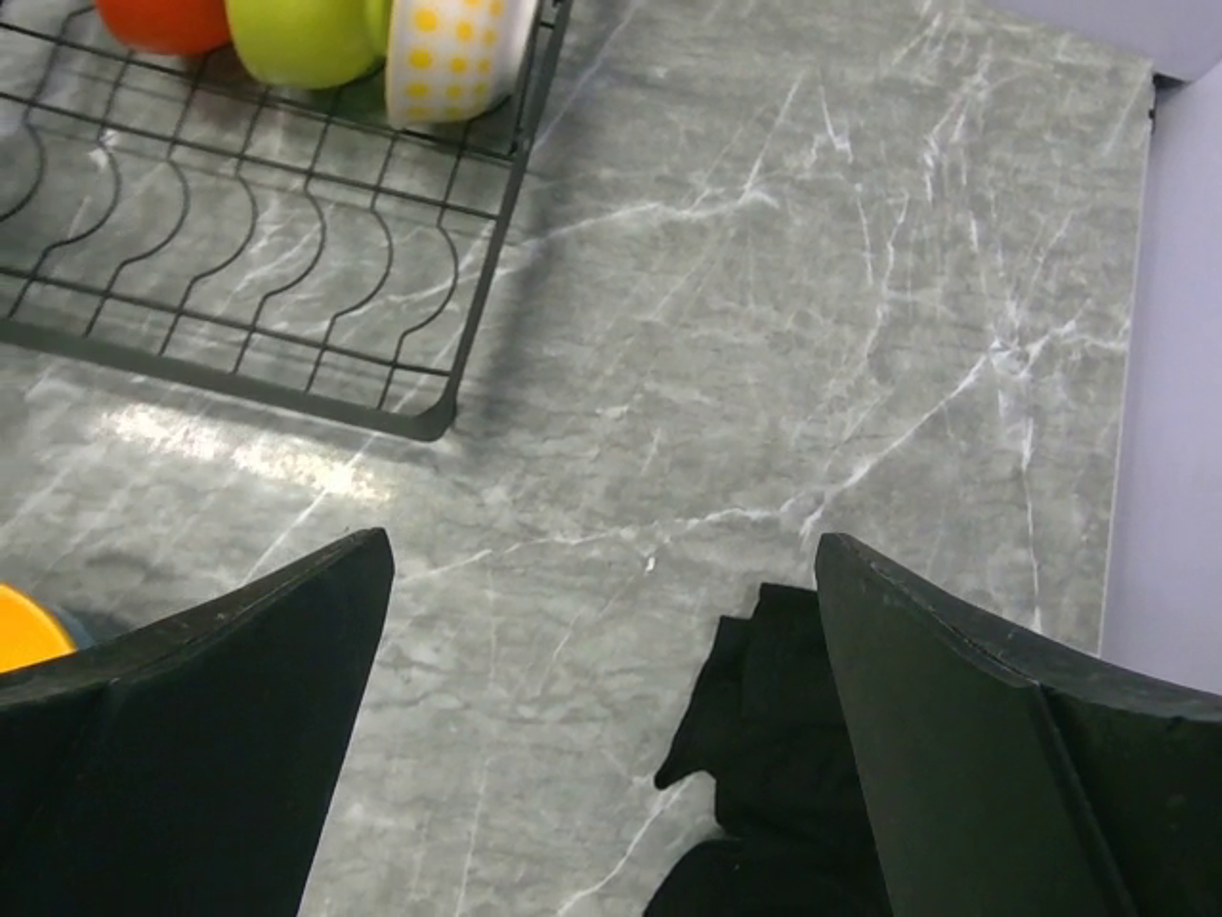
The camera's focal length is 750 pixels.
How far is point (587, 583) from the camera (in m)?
0.39
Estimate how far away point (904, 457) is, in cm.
42.7
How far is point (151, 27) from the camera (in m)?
0.35
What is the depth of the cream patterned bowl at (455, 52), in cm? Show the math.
Physical size ≈ 6.3 cm
Opposite edges: (386, 63), (520, 63)
Size in pixels = 520 - 386 = 134 px
Depth = focal length × physical size / size in pixels = 750 × 6.3 / 134 = 35.3 cm
